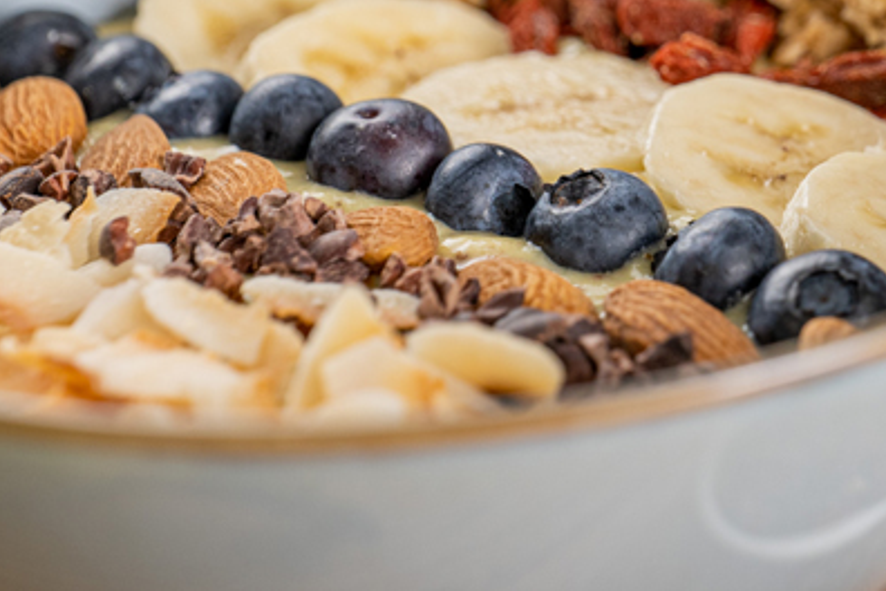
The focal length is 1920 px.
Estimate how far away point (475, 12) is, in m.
0.28
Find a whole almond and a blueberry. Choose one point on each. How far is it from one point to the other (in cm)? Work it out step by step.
Whole almond: pixel (674, 316), depth ~ 19.0 cm
Blueberry: pixel (819, 294), depth ~ 19.6 cm
Gap in the image plane ~ 1.5 cm
Depth gap = 19.6 - 19.0 = 0.6 cm
Distance = sqrt(gap in the image plane**2 + depth gap**2) = sqrt(1.5**2 + 0.6**2) = 1.6 cm
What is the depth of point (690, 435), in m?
0.15
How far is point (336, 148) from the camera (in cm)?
23.2
